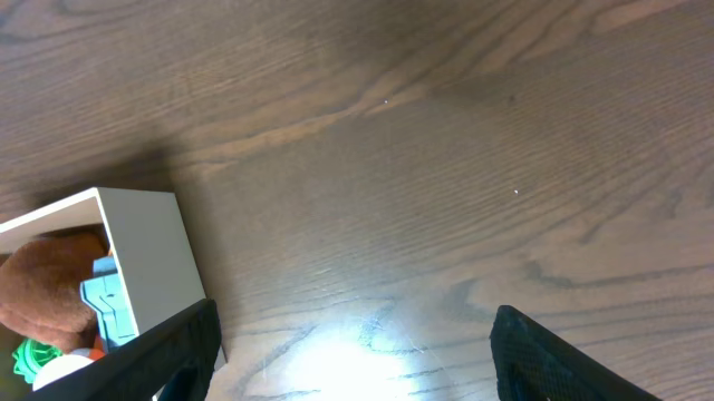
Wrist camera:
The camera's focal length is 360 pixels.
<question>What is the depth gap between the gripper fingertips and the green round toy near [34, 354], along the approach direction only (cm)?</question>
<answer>Something like 17.0 centimetres.</answer>
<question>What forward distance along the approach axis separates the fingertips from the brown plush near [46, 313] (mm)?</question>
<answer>164 millimetres or so.</answer>
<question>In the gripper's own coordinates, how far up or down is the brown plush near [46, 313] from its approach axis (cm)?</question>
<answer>In gripper coordinates, the vertical correction needed to align with the brown plush near [46, 313] is 14.5 centimetres down.</answer>
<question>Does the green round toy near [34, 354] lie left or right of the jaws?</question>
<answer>Left for the green round toy near [34, 354].</answer>
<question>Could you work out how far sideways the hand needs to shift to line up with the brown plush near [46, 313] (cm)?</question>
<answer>26.3 centimetres to the left to line up with the brown plush near [46, 313].</answer>
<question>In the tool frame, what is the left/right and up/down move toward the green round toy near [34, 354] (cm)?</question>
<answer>To line the gripper up with the green round toy near [34, 354] in its own frame, it should move 29.9 centimetres to the left and 20.0 centimetres down.</answer>
